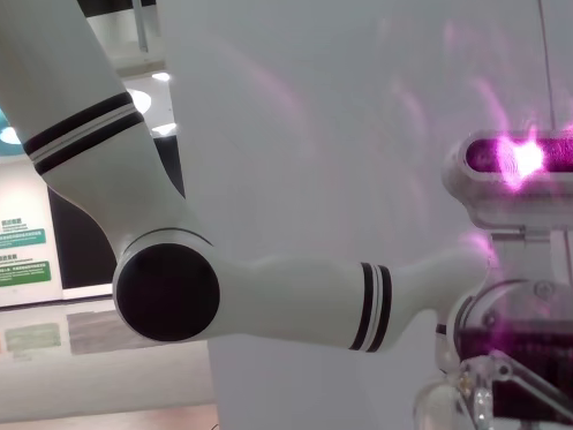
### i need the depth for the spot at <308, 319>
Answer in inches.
16.8 inches.

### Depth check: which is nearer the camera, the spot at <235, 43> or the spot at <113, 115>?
The spot at <113, 115>.

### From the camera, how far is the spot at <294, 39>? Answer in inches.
27.2 inches.

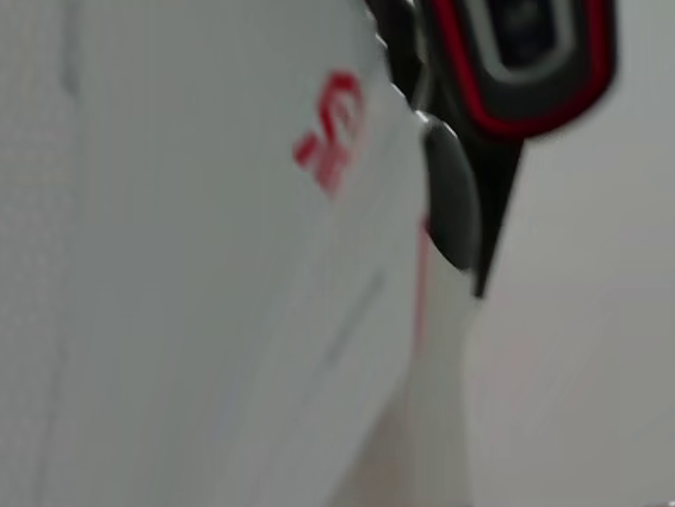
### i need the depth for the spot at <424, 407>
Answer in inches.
16.6 inches.

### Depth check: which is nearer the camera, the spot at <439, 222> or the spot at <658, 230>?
The spot at <439, 222>.

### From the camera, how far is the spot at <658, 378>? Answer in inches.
29.4 inches.

